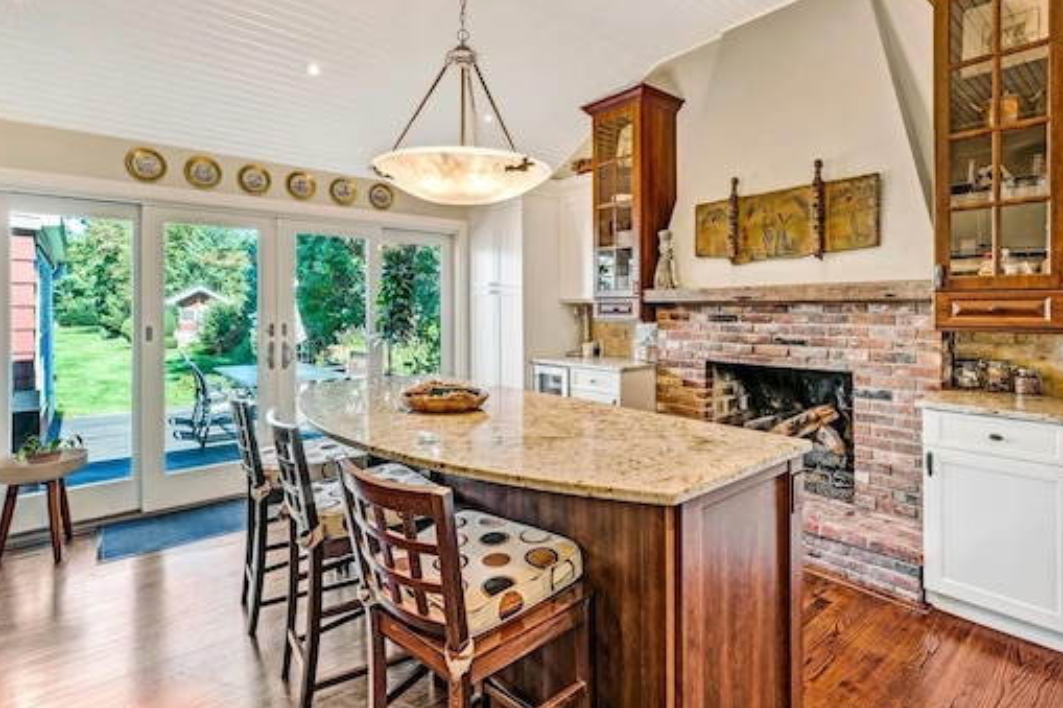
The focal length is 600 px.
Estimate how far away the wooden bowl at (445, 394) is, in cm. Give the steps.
Opposite edges: (402, 395), (488, 398)
Actual size ≈ 33.9 cm
Size in the image = √((488 - 402)² + (398 - 395)²) = 86 px
Depth = focal length · actual size / size in the image = 600 · 33.9 / 86 = 236.5 cm
